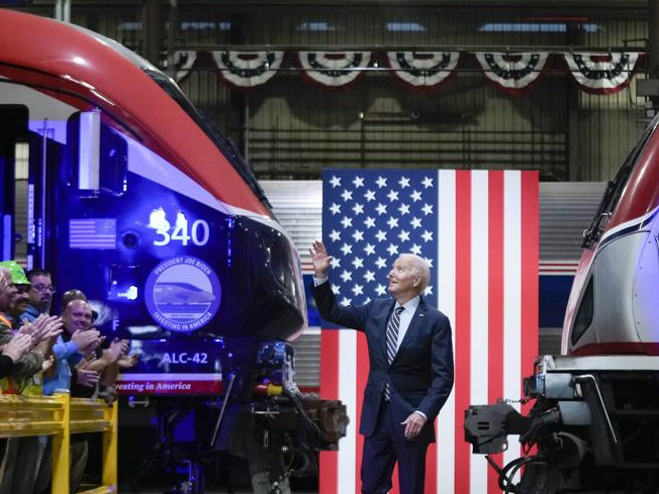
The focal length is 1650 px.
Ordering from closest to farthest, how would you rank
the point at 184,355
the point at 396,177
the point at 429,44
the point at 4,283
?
the point at 4,283
the point at 184,355
the point at 396,177
the point at 429,44

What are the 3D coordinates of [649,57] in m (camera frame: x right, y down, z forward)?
(4.71, -2.80, 24.12)

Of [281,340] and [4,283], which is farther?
[281,340]

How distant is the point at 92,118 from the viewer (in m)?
12.7

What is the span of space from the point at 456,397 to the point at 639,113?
8992 millimetres

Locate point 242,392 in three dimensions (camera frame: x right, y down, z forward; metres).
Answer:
(-0.66, 1.11, 12.65)

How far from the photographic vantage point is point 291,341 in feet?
46.7

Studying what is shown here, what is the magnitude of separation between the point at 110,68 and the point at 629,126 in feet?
63.5

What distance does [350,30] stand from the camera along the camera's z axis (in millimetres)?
31206

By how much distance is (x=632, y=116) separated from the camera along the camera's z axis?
30857mm

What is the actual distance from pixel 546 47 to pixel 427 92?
7.57 feet

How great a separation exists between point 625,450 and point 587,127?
18634 millimetres

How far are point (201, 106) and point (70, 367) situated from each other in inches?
800

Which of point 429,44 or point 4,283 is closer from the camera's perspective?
point 4,283

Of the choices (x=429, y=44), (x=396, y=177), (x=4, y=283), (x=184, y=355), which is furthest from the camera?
(x=429, y=44)

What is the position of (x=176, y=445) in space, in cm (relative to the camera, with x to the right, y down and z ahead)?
(-118, 153, 1291)

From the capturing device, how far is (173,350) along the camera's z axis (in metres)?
12.6

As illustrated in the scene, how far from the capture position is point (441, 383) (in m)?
9.17

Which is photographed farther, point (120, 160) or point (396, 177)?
point (396, 177)

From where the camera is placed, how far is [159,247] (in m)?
12.6

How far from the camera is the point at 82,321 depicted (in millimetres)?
11815

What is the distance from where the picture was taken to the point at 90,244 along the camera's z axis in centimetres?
1267

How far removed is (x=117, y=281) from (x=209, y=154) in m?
1.20
